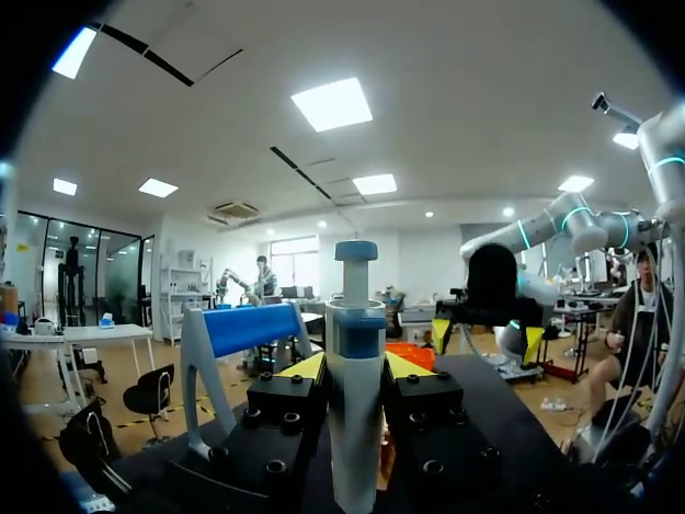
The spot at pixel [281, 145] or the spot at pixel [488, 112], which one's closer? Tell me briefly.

The spot at pixel [488, 112], by the look of it.

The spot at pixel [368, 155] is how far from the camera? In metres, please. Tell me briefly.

About 2.69 meters from the camera.

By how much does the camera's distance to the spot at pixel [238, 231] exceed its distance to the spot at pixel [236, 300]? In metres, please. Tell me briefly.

I'd say 1.14 meters.

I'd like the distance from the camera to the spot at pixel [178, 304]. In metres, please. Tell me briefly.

3.64 meters or so.

